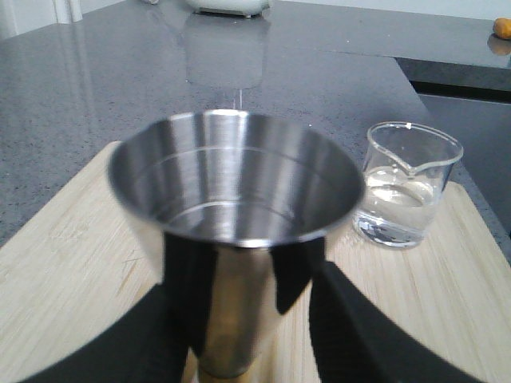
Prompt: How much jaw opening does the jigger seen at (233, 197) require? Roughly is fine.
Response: Approximately 4 centimeters

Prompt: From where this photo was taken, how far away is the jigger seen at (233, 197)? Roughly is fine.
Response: Approximately 10 centimeters

